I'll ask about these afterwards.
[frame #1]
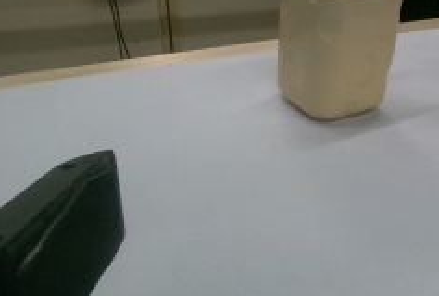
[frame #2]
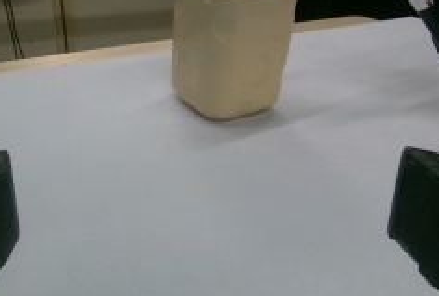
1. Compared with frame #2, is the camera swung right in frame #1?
no
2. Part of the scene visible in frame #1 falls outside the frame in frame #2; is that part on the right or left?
left
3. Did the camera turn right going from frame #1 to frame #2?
yes
